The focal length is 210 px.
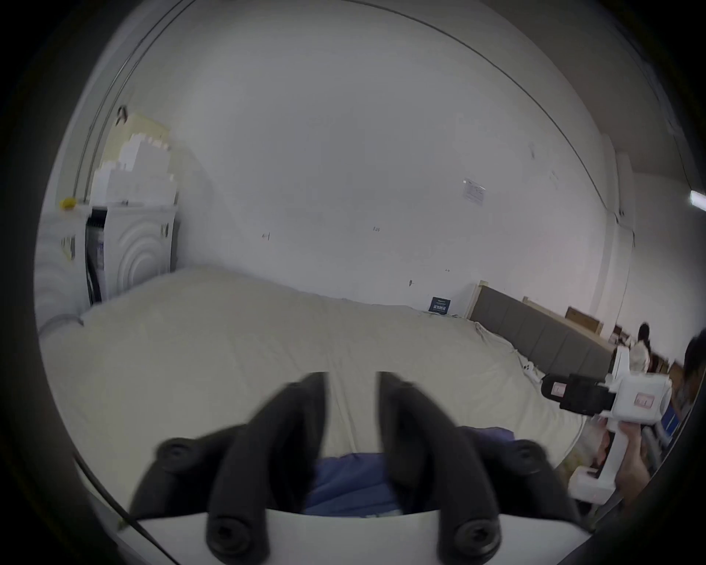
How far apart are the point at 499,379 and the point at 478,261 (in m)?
1.062

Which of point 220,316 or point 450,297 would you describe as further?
point 450,297

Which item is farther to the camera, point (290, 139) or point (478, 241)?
point (478, 241)

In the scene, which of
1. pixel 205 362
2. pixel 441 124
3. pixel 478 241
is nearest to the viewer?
pixel 205 362

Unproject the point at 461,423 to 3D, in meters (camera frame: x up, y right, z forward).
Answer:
(-0.396, 0.304, 0.449)

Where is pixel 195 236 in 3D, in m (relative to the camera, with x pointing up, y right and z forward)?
(0.298, -1.009, 1.069)

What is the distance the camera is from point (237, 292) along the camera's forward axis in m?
0.868

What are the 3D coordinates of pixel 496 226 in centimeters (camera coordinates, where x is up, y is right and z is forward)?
(47.9, 120.0, 144.0)

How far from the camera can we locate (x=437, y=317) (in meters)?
1.332

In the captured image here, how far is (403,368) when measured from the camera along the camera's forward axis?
0.669 metres

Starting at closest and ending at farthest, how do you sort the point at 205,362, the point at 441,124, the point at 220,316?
the point at 205,362, the point at 220,316, the point at 441,124

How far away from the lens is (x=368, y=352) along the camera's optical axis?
71.7 cm

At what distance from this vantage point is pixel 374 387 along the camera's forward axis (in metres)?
0.542

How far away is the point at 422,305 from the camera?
1482 mm

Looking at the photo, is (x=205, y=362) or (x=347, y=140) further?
(x=347, y=140)

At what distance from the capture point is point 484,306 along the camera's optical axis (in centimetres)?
135.3

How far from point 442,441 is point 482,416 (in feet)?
2.213

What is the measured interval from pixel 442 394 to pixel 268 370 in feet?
1.724

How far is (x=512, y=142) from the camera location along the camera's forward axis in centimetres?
125.6

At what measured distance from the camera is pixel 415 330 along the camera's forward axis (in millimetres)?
1030

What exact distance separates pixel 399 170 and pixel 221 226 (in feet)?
3.869

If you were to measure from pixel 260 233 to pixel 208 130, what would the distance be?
835 millimetres

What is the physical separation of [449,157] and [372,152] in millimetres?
584
